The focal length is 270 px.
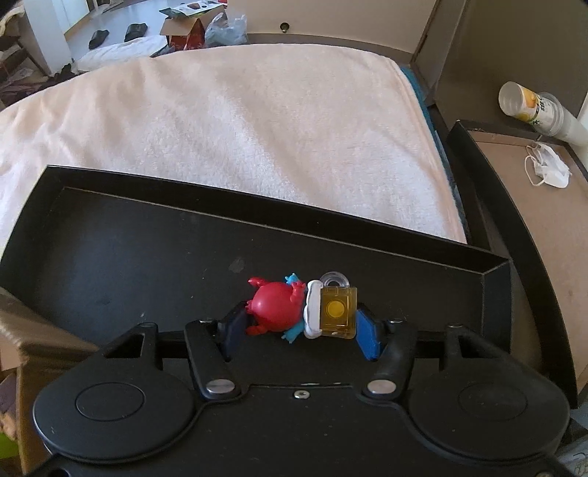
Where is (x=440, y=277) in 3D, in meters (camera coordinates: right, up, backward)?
(0.104, -0.026, -0.185)

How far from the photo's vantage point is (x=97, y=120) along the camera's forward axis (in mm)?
231

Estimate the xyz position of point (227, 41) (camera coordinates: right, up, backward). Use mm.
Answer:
(-313, 848, -885)

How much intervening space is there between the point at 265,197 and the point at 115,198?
5.58 inches

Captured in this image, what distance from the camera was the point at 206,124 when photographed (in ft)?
0.746

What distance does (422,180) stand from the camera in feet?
0.692

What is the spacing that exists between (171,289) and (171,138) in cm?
14.5

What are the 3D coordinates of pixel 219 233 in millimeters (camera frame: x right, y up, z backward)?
(-58, 7, -187)

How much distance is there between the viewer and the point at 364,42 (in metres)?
1.035

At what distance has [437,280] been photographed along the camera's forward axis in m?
0.184

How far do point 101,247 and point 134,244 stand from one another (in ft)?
0.112

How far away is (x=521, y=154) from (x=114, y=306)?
1.728 ft

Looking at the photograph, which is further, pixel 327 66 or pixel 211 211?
pixel 327 66

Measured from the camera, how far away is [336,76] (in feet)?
0.866

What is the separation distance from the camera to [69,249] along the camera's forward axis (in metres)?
0.174

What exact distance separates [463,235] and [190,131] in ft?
0.855

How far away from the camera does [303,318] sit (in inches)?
4.95

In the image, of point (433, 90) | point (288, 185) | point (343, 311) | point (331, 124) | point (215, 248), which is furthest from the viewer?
point (433, 90)

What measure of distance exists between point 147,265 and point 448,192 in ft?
0.823

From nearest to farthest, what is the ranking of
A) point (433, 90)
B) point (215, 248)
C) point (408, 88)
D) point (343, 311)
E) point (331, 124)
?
point (343, 311) < point (215, 248) < point (331, 124) < point (408, 88) < point (433, 90)

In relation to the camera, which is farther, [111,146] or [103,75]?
[103,75]

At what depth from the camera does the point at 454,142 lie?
27.0 cm
